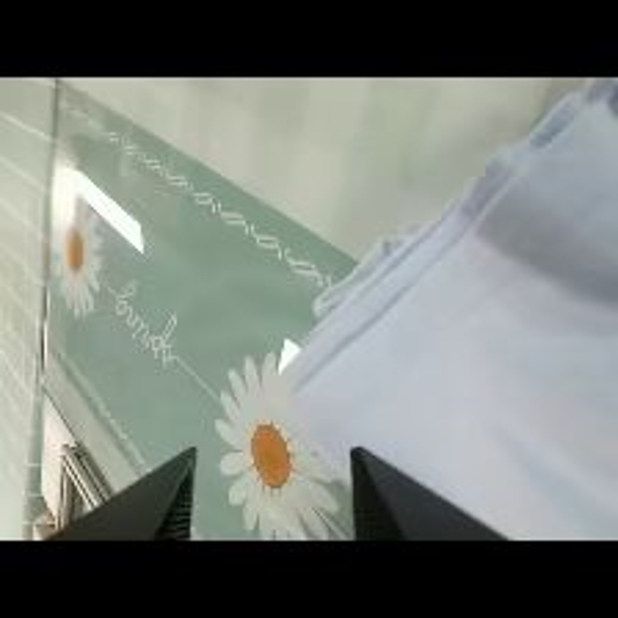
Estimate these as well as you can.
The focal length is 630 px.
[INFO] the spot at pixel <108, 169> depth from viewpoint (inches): 22
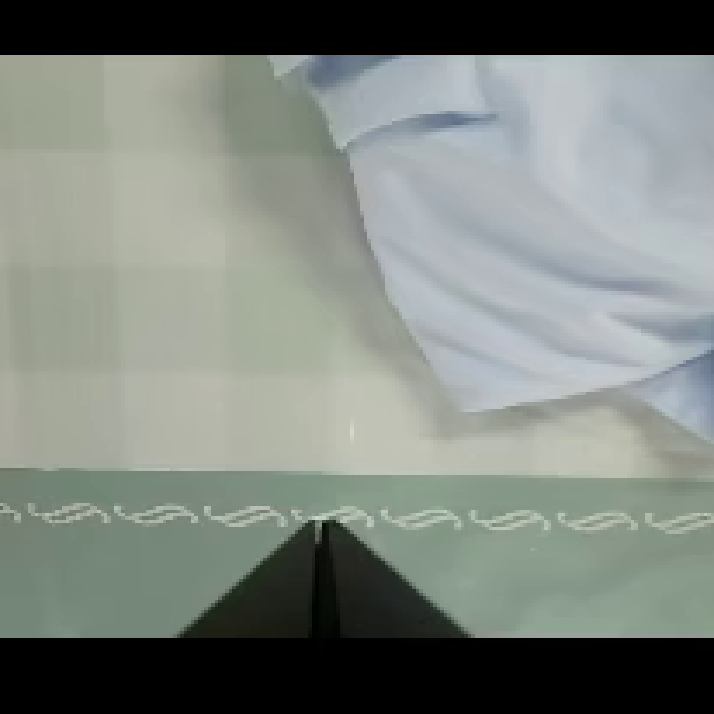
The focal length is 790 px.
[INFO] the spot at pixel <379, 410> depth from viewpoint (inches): 13
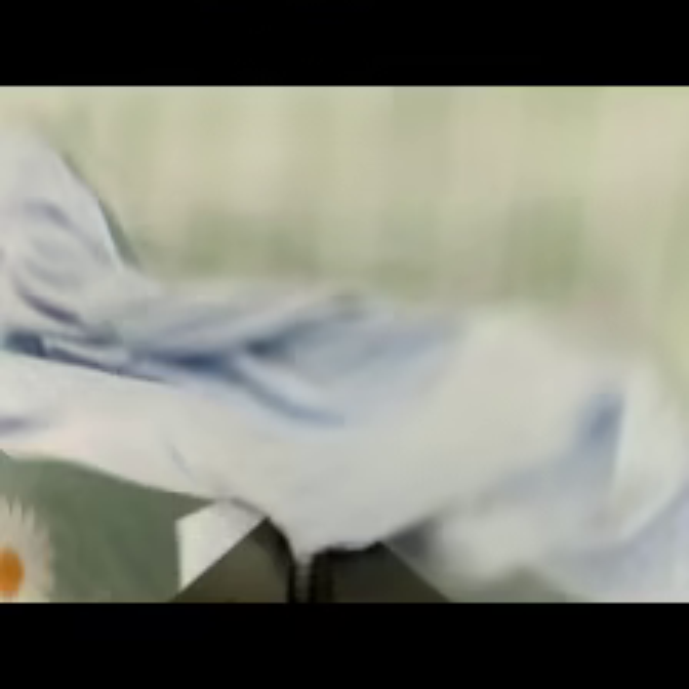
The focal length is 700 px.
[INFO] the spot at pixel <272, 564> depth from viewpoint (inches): 6
